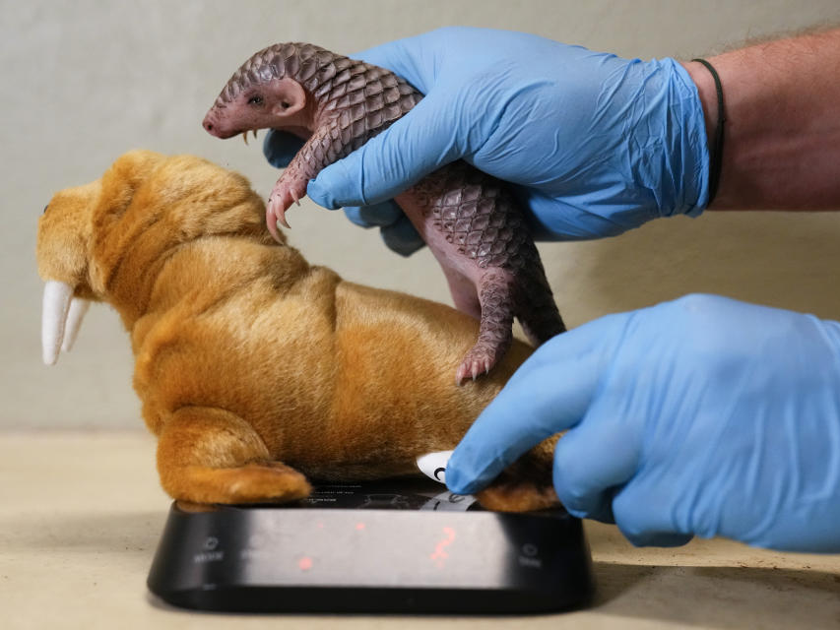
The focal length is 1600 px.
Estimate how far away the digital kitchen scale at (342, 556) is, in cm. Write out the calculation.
Opposite edges: (152, 556), (591, 556)
True size: about 13.4 cm
Apparent size = 591 - 152 = 439 px
Distance = focal length * true size / apparent size = 1600 * 13.4 / 439 = 48.8 cm
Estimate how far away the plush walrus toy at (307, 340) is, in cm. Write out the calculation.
Opposite edges: (45, 206), (455, 445)
True size: about 16.1 cm
Apparent size = sqrt((455 - 45)^2 + (445 - 206)^2) = 475 px
Distance = focal length * true size / apparent size = 1600 * 16.1 / 475 = 54.2 cm
